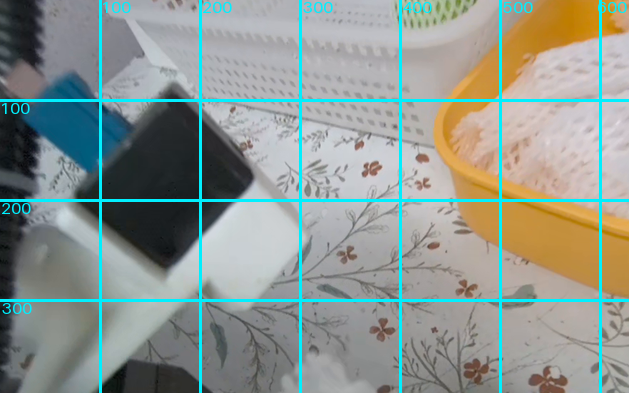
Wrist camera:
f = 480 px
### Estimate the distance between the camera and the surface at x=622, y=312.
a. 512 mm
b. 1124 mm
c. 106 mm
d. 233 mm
d

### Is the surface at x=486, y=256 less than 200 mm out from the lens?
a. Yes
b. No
b

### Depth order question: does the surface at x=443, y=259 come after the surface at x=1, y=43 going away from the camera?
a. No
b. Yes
b

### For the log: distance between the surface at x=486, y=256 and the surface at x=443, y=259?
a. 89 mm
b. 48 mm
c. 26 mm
c

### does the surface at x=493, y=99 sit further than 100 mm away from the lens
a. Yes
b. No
a

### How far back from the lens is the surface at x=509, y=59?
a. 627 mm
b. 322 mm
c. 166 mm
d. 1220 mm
b

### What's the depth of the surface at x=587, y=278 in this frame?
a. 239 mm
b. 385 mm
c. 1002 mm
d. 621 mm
a

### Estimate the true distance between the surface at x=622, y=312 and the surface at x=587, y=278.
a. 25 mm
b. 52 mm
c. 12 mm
a

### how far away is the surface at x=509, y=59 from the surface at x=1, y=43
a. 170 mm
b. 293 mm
b

